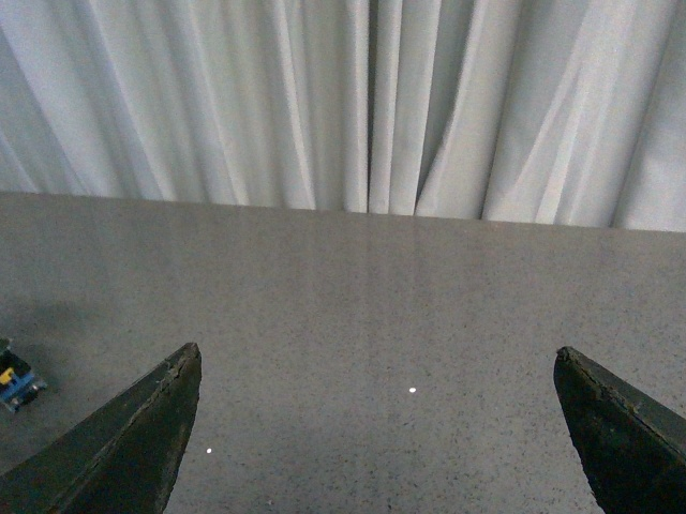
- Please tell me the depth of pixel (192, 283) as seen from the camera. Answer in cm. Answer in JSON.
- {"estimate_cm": 54.0}
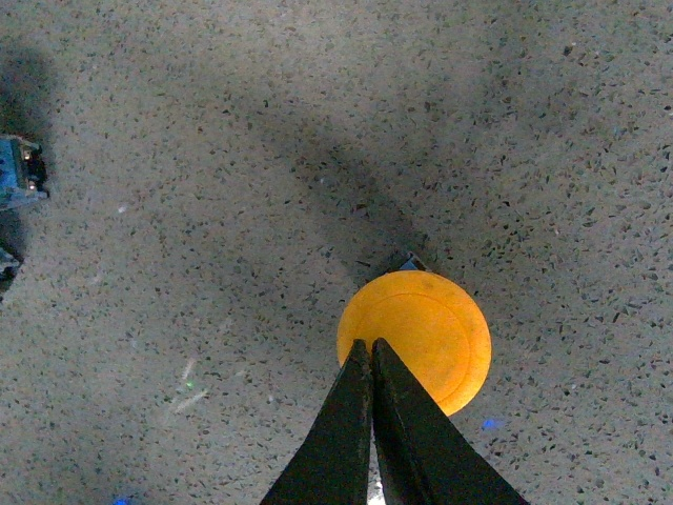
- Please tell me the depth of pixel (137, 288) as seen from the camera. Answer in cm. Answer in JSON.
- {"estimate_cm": 20.6}
